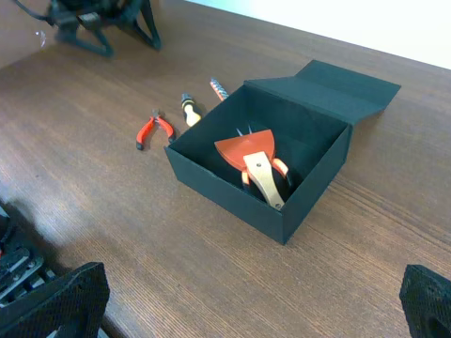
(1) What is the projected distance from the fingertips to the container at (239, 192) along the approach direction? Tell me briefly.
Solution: Roughly 0.262 metres ahead of the tips.
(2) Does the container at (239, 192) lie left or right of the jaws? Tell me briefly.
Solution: Left, as far as I can tell.
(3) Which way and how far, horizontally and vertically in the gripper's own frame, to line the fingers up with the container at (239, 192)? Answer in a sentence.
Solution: Move the gripper 0.020 metres left and 0.114 metres down.
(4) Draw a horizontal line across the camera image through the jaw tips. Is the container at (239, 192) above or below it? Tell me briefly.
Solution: The container at (239, 192) appears above the jaw tips in the camera image.
